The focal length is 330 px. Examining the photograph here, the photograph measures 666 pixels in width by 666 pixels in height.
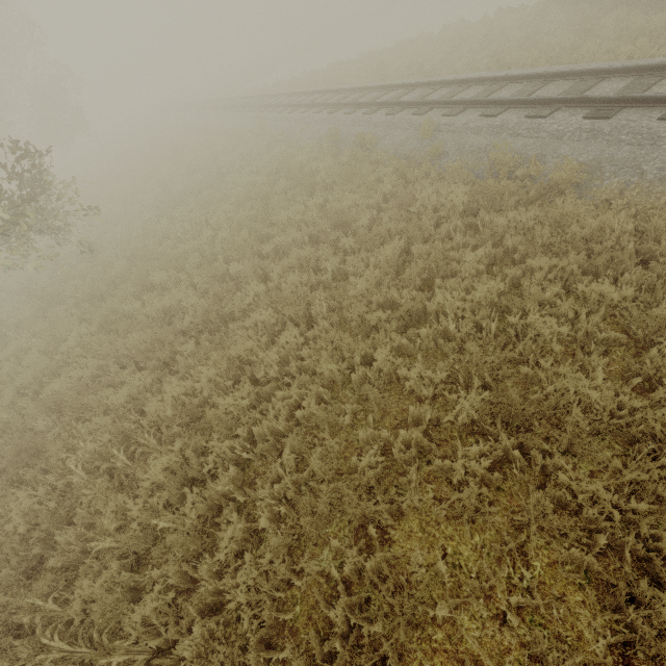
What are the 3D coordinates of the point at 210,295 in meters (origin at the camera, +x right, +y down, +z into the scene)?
(-2.48, -0.77, 6.75)

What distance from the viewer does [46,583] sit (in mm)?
3742

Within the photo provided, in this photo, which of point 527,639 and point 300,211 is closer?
point 527,639

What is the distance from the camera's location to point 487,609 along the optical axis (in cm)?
282

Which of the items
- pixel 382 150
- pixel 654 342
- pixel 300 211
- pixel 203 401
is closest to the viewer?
pixel 654 342

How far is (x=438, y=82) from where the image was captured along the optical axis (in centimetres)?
1093

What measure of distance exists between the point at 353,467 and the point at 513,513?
65.4 inches

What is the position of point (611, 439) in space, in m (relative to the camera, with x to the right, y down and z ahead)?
(2.82, 1.08, 3.38)

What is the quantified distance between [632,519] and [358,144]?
33.4ft

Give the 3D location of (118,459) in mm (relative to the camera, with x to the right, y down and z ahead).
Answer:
(-2929, 1723, 4539)

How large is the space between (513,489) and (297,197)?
9009 mm

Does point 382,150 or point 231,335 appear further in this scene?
point 382,150

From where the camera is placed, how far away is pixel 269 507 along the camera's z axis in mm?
3781

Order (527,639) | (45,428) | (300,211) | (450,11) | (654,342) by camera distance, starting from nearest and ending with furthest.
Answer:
1. (527,639)
2. (654,342)
3. (45,428)
4. (300,211)
5. (450,11)

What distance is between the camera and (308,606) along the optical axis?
3217 millimetres

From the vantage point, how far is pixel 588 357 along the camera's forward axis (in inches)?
158

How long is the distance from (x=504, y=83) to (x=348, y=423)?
34.4 feet

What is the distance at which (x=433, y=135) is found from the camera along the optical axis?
8.84m

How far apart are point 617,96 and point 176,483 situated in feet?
32.9

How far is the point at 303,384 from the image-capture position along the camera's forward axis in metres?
5.00

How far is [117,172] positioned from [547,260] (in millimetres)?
26538

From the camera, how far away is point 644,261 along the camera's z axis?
4.72 metres
